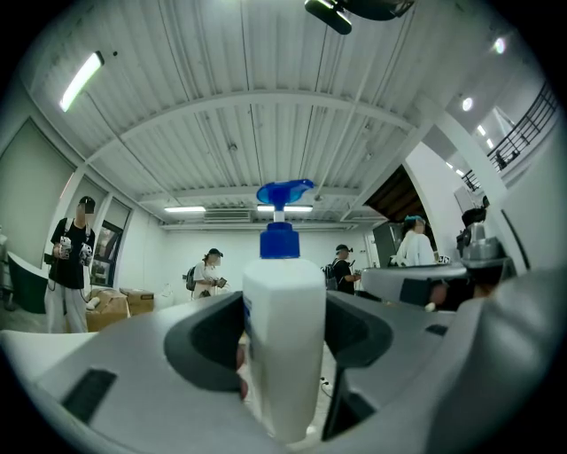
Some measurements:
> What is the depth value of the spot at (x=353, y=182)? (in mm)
I'd say 2529 mm.
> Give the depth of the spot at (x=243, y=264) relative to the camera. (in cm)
It's about 358 cm away.
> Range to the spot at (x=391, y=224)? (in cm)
I'd say 211 cm.
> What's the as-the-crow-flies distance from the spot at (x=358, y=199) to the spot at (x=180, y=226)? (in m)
About 4.80 m.
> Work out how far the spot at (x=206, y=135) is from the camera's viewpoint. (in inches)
The spot at (x=206, y=135) sits about 58 in away.
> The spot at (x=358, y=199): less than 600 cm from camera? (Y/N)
Y
